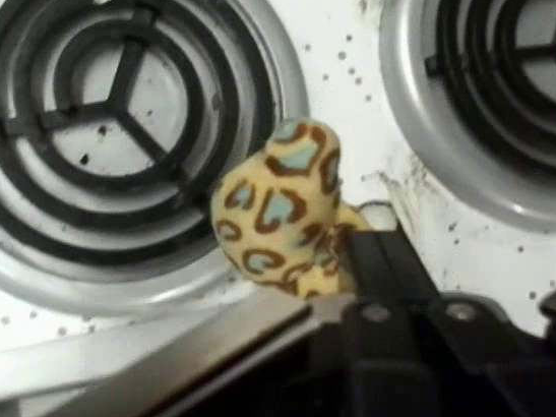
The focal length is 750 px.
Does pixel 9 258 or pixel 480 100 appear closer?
pixel 9 258

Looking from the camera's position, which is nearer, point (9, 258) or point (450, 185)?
point (9, 258)

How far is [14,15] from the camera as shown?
0.228 meters

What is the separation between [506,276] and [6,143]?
176 millimetres

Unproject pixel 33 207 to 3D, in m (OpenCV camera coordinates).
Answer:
(-0.075, 0.000, 0.226)

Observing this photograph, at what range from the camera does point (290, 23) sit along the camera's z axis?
25.9cm

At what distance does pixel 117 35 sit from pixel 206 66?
1.19 inches

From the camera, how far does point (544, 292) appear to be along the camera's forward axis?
0.897ft

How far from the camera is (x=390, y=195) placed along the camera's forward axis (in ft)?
0.856

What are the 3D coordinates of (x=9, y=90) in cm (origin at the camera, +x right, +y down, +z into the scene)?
(-8.3, -3.7, 22.7)

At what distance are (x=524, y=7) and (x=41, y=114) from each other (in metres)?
0.175

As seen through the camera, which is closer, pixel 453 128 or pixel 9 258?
pixel 9 258

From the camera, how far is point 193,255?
232 millimetres

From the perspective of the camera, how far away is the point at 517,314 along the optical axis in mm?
269

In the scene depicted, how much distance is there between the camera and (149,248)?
23.0 centimetres

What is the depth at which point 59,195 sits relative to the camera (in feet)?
0.752

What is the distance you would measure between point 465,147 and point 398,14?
0.052m

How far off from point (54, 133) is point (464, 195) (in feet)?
0.464

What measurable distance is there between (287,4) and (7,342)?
14.5cm

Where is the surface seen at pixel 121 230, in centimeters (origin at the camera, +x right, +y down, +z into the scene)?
(-4.8, 0.7, 22.8)

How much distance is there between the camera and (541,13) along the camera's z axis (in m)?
0.275
